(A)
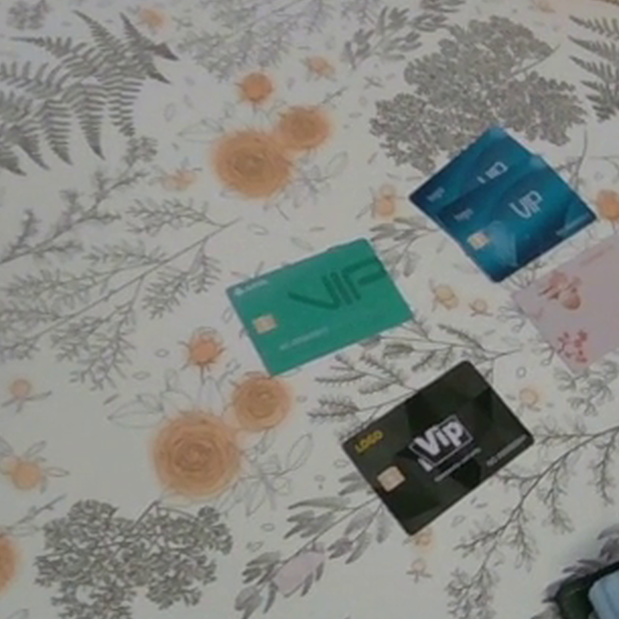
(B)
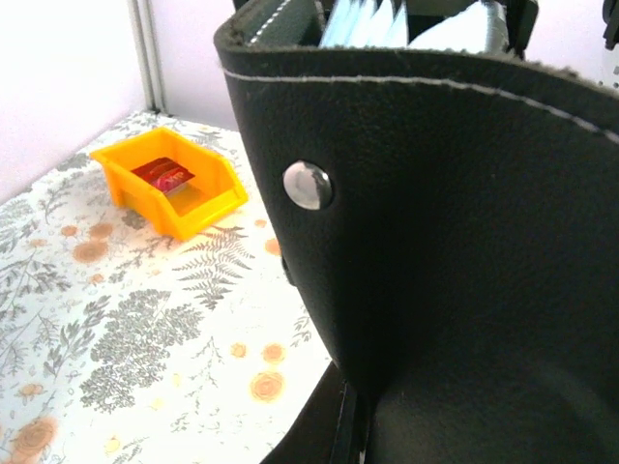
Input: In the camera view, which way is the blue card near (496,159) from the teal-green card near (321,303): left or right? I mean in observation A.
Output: right
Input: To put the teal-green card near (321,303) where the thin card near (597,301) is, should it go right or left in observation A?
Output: right
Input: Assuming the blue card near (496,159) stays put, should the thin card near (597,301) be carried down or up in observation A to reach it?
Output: up
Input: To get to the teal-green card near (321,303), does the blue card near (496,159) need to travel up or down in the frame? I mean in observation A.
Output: down
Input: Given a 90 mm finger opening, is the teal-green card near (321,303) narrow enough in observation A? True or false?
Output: true
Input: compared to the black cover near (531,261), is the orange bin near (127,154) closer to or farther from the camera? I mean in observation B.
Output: farther
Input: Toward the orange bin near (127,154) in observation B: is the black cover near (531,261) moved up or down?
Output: up
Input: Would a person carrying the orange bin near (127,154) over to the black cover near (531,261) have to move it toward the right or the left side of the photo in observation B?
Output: right
